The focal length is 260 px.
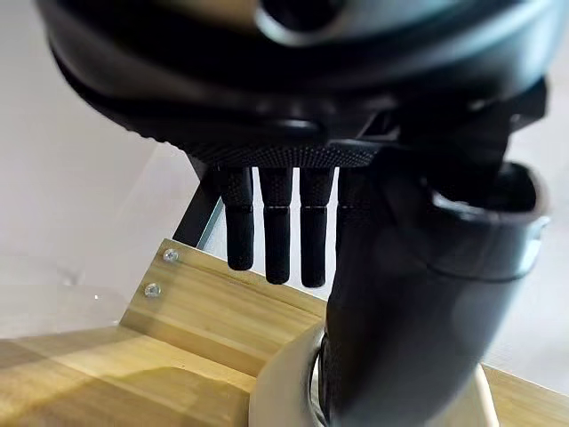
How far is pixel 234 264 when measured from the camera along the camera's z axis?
16.6 cm

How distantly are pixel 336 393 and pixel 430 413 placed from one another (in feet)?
0.07

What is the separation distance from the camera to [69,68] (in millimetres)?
47

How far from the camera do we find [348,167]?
72mm

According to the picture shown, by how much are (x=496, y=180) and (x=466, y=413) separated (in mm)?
105

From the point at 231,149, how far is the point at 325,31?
33mm

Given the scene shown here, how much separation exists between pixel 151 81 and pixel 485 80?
56mm

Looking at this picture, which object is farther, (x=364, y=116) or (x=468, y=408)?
(x=468, y=408)

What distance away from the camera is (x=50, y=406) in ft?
0.29

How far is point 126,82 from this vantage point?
0.153 ft

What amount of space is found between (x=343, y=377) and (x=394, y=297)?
0.03m

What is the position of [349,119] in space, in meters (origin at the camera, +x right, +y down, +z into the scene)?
(0.010, -0.021, 0.051)

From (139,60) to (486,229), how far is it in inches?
2.44

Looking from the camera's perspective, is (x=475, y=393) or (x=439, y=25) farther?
(x=475, y=393)

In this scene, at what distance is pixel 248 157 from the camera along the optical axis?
0.07 metres

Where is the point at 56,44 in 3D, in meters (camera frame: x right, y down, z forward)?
(-0.040, -0.031, 0.044)

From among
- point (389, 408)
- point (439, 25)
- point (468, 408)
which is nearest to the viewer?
point (439, 25)

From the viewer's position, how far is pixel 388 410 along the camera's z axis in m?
0.06

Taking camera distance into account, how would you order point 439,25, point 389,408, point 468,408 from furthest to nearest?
point 468,408 > point 389,408 > point 439,25

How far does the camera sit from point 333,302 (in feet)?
0.21

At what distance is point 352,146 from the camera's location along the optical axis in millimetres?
57

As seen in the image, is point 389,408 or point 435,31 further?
point 389,408

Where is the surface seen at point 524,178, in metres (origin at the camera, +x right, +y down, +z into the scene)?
(0.042, -0.009, 0.048)
